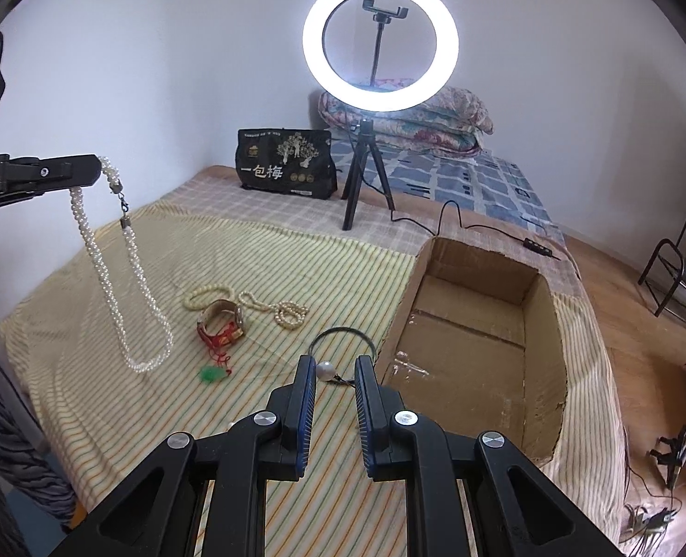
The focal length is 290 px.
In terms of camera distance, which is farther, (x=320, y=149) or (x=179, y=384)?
(x=320, y=149)

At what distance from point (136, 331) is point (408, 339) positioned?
328 mm

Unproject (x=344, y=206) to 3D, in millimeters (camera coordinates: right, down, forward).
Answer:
(3, -146, 568)

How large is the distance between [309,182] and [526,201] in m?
0.73

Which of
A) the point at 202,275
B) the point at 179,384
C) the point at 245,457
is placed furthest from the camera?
the point at 202,275

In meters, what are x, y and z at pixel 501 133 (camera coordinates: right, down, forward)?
(0.890, -0.818, 1.269)

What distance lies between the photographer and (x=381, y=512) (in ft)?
0.54

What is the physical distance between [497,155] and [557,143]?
39.6cm

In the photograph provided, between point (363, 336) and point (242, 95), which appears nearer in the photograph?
point (363, 336)

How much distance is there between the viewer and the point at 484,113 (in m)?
0.92

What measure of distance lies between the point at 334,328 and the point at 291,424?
0.770 feet

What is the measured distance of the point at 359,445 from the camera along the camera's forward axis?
0.21 meters

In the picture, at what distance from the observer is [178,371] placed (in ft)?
0.83

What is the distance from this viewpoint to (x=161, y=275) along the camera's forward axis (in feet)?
1.20

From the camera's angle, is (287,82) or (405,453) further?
(287,82)

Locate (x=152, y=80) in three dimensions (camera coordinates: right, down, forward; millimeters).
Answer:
(-438, -471, 434)

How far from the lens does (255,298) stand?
342mm

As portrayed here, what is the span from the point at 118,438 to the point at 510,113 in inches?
72.95

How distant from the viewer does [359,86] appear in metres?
0.40

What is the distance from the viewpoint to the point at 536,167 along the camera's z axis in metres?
1.28

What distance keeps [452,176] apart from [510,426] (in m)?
0.84

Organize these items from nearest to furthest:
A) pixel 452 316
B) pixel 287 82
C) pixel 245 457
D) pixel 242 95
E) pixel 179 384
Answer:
1. pixel 245 457
2. pixel 179 384
3. pixel 452 316
4. pixel 242 95
5. pixel 287 82

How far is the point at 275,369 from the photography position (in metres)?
0.27
